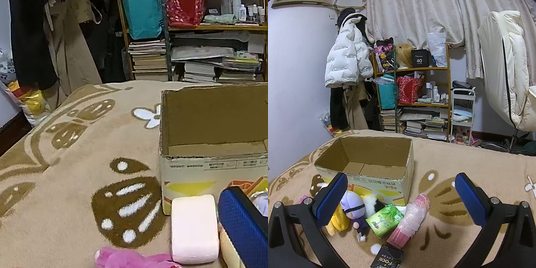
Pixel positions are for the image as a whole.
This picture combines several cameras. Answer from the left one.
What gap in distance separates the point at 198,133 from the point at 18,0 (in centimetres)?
98.8

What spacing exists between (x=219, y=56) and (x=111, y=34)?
0.547 meters

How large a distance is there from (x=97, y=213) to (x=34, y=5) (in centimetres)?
99.7

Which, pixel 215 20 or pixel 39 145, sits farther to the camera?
pixel 215 20

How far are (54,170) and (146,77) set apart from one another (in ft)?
3.064

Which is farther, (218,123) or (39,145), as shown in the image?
(39,145)

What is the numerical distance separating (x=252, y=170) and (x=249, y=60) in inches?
40.20

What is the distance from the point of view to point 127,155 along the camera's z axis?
448mm

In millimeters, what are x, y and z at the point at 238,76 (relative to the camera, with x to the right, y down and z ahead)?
(510, -267, 1206)

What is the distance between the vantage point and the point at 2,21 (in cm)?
116.0

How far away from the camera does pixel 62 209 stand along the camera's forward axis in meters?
0.370

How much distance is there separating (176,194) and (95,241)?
11.9 cm

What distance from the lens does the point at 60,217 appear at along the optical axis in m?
0.360

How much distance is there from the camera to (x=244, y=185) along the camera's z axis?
29.7 centimetres

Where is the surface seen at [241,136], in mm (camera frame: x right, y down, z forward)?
(181, 6, 423)

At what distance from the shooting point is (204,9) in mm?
1086

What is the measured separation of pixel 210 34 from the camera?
3.771ft

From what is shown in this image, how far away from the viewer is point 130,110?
1.835 ft

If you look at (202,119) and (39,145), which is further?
(39,145)

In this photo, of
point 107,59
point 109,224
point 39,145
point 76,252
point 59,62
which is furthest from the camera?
point 107,59

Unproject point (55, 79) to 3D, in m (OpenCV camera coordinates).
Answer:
(-0.376, -0.256, 1.220)

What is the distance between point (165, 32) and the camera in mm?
1061

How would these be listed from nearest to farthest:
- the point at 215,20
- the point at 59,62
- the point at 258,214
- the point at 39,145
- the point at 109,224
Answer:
the point at 258,214
the point at 109,224
the point at 39,145
the point at 215,20
the point at 59,62
